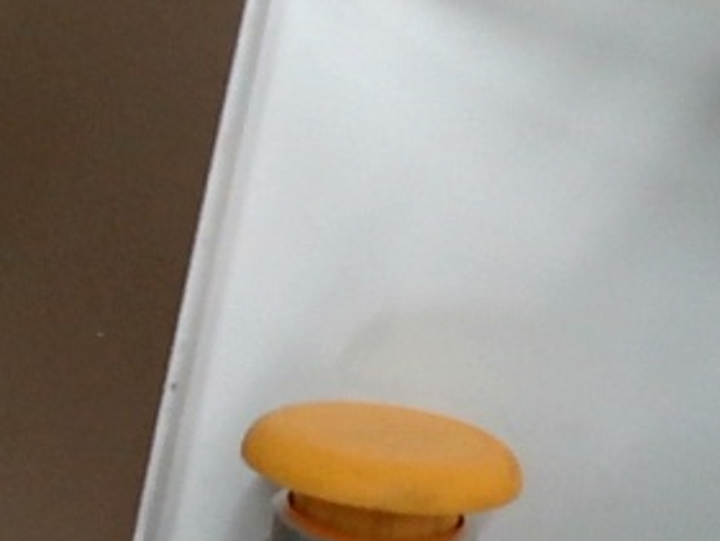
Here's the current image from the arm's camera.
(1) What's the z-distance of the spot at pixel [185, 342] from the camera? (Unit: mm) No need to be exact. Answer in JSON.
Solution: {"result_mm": 165}
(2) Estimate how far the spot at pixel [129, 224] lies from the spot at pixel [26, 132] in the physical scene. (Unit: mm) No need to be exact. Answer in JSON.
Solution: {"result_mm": 51}
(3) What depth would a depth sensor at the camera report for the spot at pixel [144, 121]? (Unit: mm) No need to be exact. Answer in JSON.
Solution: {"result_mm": 376}
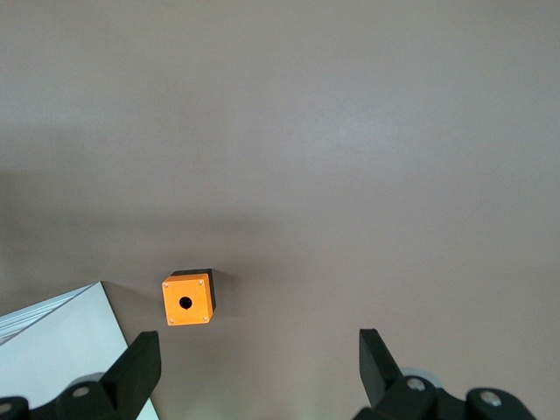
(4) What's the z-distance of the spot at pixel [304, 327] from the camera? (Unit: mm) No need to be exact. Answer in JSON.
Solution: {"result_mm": 636}
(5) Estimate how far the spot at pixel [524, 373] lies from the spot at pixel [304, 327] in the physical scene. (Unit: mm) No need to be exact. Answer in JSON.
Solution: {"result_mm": 432}
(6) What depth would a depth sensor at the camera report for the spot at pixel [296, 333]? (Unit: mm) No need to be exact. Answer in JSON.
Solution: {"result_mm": 638}
